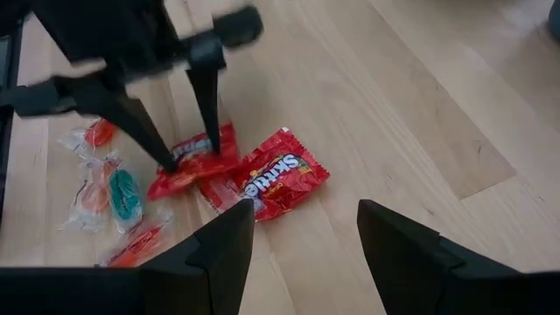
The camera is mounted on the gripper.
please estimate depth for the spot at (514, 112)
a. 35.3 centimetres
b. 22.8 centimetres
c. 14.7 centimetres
b.
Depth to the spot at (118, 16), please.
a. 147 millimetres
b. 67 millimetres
a.
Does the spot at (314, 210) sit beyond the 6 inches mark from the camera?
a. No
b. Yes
b.
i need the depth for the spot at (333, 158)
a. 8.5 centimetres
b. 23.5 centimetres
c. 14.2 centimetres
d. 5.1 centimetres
b.
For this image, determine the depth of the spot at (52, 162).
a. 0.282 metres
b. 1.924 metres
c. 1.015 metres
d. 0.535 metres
a.
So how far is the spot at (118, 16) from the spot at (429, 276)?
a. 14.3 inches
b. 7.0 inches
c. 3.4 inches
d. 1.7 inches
b.
